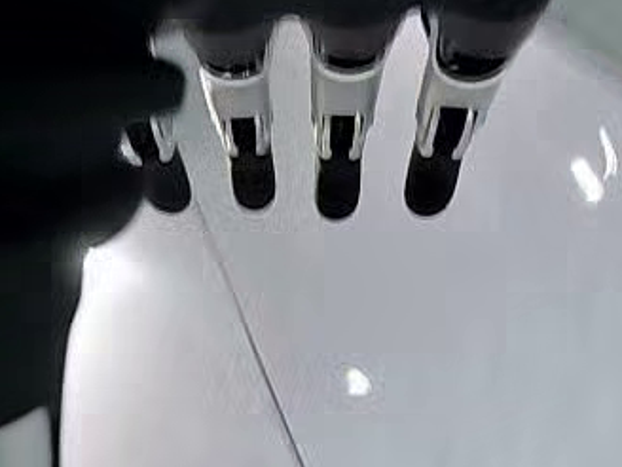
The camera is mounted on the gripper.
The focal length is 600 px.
estimated depth of point (x=429, y=393) = 74.9 cm
point (x=29, y=422) vs point (x=260, y=298) farther = point (x=260, y=298)
point (x=114, y=371) depth (from camera) = 81.1 cm
sensor-to-point (x=296, y=217) distance = 86.2 cm
depth of point (x=602, y=293) = 70.4 cm
point (x=406, y=367) observed depth = 77.4 cm
true distance point (x=260, y=298) to point (x=602, y=293) = 42.9 cm
